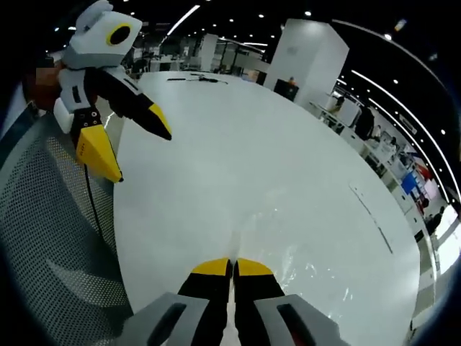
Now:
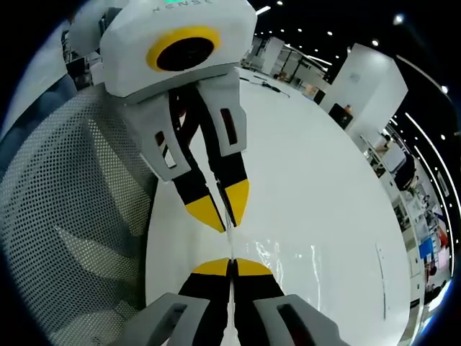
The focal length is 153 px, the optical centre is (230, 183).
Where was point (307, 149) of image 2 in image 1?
[252, 121]
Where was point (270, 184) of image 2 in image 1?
[217, 155]
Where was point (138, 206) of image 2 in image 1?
[102, 204]
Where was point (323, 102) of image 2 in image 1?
[266, 82]
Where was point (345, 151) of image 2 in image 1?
[294, 116]
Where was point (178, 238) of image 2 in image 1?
[140, 220]
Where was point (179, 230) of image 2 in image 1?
[139, 213]
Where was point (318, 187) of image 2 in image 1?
[268, 148]
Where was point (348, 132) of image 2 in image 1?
[297, 102]
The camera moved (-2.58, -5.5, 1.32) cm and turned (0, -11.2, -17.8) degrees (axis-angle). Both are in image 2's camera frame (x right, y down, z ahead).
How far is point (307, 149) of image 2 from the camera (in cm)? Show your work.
Match in image 1: (252, 121)
Lens distortion: too large to triangulate
Estimated depth ≈ 43.9 cm
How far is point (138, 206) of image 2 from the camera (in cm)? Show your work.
Match in image 1: (102, 204)
Lens distortion: too large to triangulate
Estimated depth ≈ 18.6 cm
